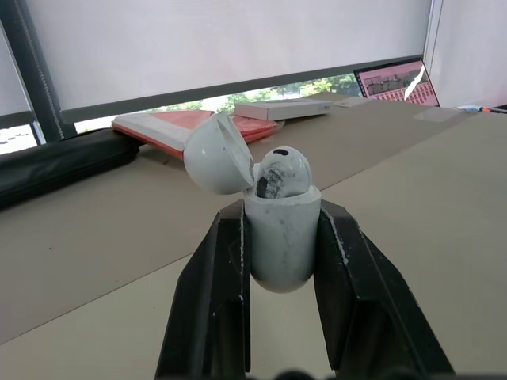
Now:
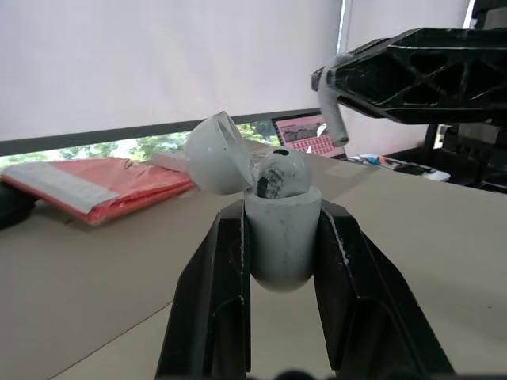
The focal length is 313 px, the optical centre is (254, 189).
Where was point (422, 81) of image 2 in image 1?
moved
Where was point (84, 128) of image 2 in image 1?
[174, 88]
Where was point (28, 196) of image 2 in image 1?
[134, 140]
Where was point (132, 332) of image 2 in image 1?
hidden
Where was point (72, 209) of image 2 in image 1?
[169, 148]
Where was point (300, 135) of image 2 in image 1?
[386, 87]
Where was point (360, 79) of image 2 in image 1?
moved
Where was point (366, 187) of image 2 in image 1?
[461, 129]
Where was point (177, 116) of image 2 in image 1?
[256, 73]
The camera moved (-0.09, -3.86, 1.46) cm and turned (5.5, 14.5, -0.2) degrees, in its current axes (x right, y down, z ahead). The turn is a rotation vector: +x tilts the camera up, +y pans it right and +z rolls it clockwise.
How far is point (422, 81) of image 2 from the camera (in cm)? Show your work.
Match in image 1: it moved, so can't triangulate
Depth by eye ≈ 9.2 cm
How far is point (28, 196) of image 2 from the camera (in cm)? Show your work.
Match in image 1: (134, 140)
Lens distortion: small
Corrected for the turn = (134, 140) rotated by (-5.5, -14.5, 0.2) degrees = (33, 165)
Shift in y = 165 - 196 = -31 px
Pixels from centre = 165 - 189 = -24 px
Depth = (focal length × move down - pixels from centre × move ahead) / shift = (313 × (-3.86) - (-24) × 1.46) / (-31) = (-1208.18 - (-35.04)) / (-31) = -1173.14 / (-31) = 37.8 cm
